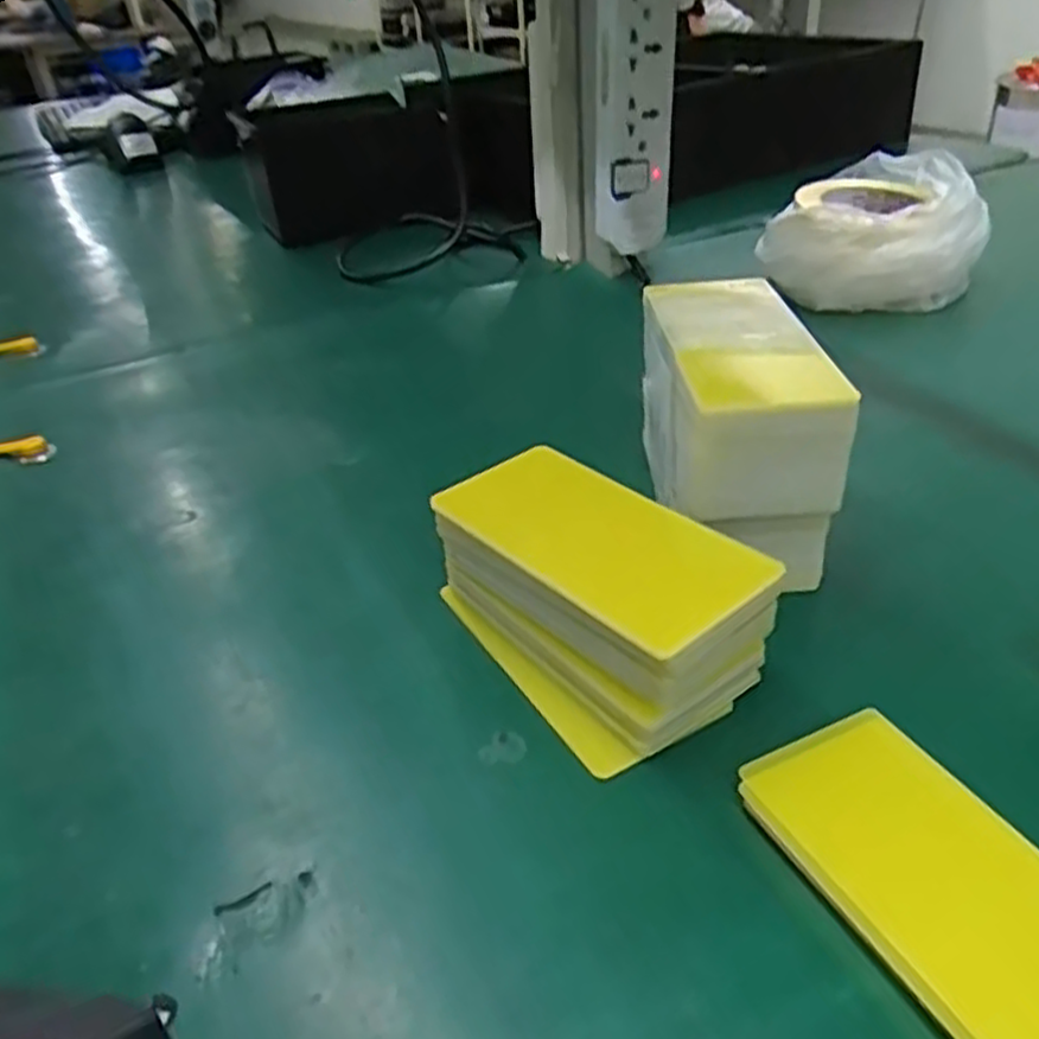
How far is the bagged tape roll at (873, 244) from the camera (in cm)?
72.9
